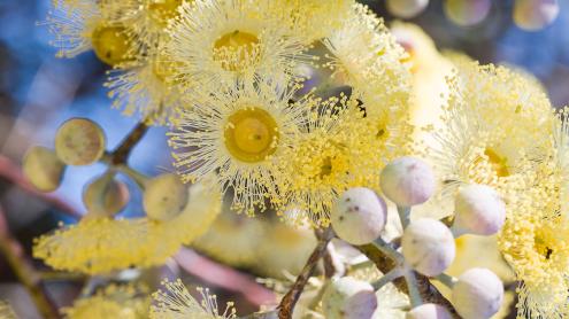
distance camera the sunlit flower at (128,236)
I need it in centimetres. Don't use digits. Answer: twenty-eight centimetres
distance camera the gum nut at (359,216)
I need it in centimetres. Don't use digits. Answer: twenty-one centimetres
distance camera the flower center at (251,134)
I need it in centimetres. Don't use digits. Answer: twenty-four centimetres
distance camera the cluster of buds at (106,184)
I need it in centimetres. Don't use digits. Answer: twenty-eight centimetres
